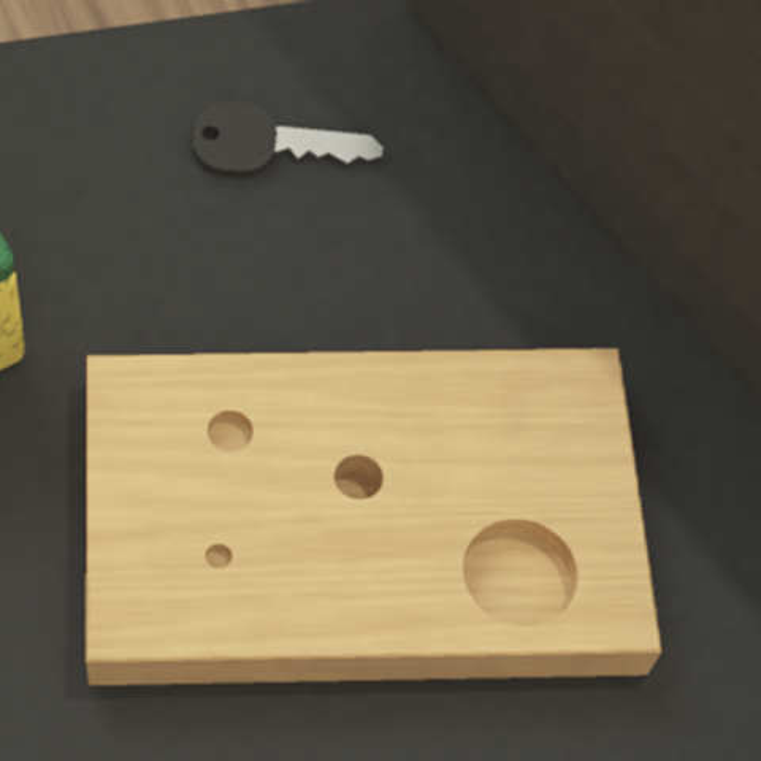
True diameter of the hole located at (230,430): 0.009 m
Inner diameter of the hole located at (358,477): 0.010 m
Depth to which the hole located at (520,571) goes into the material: 0.007 m
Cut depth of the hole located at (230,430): 0.004 m
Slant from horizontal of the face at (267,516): 0 degrees
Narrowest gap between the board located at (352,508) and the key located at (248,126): 0.052 m
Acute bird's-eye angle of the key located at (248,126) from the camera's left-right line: 4 degrees
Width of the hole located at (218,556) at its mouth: 0.005 m
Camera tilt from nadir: 29 degrees
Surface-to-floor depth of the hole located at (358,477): 0.009 m
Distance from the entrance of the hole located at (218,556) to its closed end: 0.003 m
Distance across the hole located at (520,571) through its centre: 0.022 m
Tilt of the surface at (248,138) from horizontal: 0 degrees
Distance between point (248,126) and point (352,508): 0.101 m
